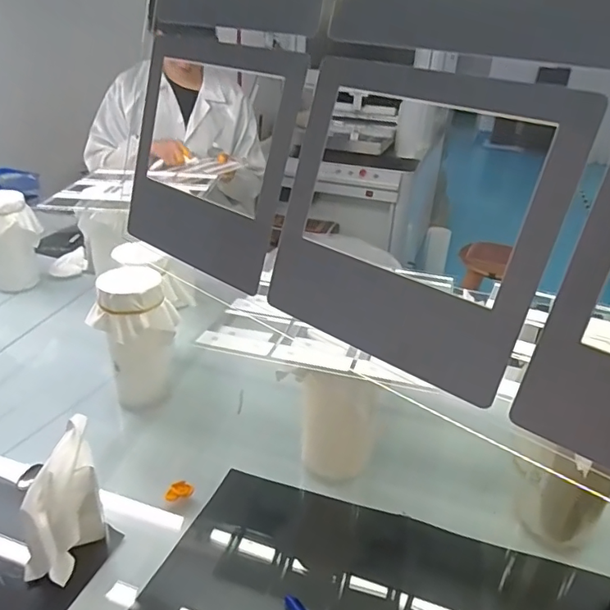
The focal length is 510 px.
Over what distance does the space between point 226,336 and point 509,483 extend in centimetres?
42.7

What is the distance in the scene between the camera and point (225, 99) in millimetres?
1599

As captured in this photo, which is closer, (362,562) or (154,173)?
(362,562)

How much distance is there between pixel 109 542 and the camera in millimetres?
602

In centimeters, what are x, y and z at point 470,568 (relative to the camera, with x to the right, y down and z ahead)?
(27.1, 43.3, 84.1)

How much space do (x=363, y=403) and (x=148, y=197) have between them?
1.406ft

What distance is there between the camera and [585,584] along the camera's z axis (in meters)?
0.67

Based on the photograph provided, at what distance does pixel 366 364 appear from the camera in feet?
1.82

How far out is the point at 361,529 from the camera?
2.790ft

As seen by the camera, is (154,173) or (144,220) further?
(154,173)

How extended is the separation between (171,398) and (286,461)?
0.24 meters

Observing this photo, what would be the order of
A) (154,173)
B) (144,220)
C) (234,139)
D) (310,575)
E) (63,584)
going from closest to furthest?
(144,220), (63,584), (310,575), (154,173), (234,139)

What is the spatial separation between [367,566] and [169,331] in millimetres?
501

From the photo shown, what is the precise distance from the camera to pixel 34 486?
53.4 centimetres

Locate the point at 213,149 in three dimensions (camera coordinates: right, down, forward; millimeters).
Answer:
(-286, -485, 1599)

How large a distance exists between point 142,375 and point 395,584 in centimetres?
54.1

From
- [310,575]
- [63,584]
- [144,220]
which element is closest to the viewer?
[144,220]

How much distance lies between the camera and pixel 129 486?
851 millimetres

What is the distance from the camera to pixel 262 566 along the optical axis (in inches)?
32.59

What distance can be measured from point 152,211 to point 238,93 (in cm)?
150.1

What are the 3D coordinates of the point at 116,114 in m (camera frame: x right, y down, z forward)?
(-0.590, -0.598, 1.605)

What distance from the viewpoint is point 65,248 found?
146.6cm

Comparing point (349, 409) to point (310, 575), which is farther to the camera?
point (310, 575)
